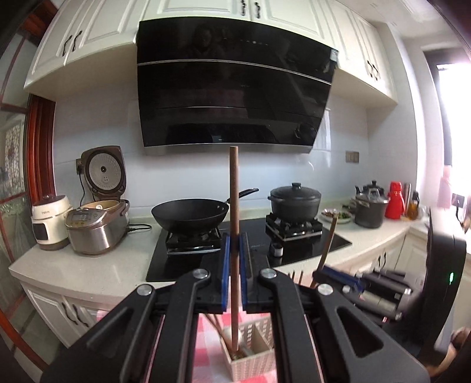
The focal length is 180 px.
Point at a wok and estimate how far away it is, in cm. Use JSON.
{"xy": [208, 210], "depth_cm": 80.6}
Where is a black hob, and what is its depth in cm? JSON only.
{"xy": [165, 267], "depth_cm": 53.9}
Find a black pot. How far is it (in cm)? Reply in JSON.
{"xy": [295, 204], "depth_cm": 70.8}
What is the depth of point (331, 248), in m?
0.637
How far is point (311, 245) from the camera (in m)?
0.683
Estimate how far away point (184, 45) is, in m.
0.508
